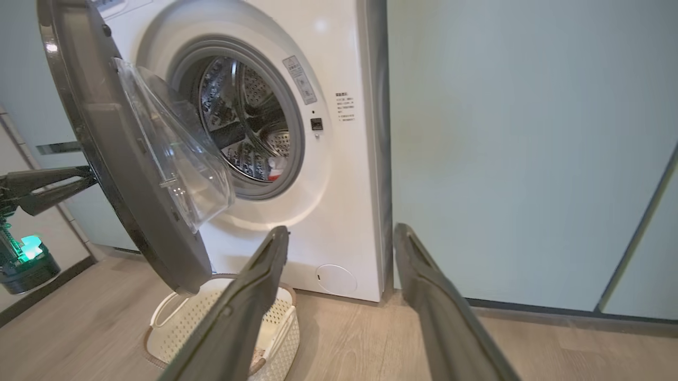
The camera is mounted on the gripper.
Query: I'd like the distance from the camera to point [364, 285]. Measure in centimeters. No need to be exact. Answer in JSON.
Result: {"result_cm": 64}
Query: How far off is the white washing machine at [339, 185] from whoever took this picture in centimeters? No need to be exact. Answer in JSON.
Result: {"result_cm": 52}
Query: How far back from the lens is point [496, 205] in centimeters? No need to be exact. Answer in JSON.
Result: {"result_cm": 45}
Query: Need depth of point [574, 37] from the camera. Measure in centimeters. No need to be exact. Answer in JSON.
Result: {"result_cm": 32}
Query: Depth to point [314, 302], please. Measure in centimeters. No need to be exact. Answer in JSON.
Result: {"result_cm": 71}
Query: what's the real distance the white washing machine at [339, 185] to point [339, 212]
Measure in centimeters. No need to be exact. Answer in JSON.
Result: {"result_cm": 7}
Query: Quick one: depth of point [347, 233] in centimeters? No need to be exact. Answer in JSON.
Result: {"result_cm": 57}
